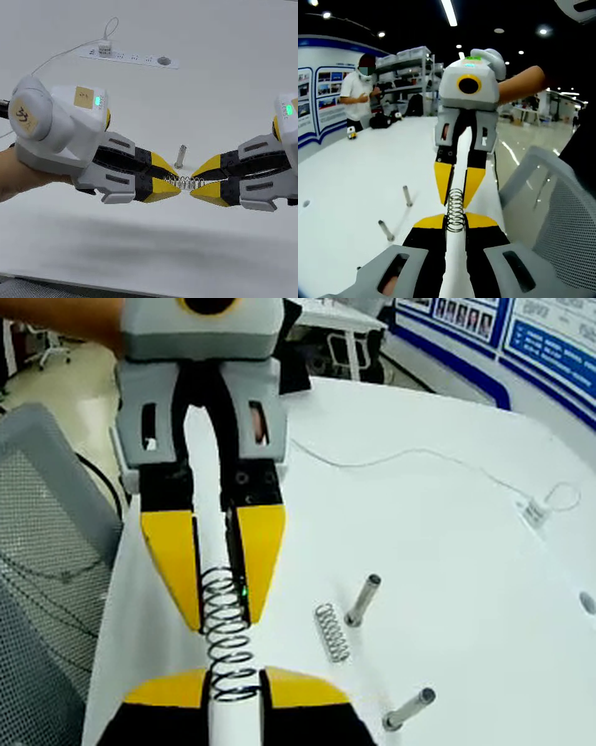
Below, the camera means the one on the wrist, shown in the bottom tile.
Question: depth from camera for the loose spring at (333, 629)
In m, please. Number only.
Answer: 0.286

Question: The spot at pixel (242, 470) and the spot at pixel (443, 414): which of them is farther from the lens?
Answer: spot at pixel (443, 414)

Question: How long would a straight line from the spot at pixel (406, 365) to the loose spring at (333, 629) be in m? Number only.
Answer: 4.369

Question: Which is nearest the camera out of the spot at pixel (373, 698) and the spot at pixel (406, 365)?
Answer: spot at pixel (373, 698)

